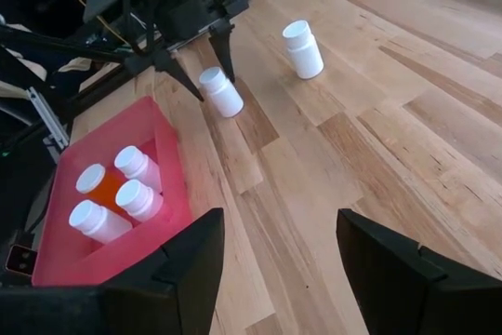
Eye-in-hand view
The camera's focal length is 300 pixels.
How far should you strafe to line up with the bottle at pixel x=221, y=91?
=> 5.8 centimeters to the left
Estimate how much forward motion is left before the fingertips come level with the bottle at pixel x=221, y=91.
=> 34.8 centimeters
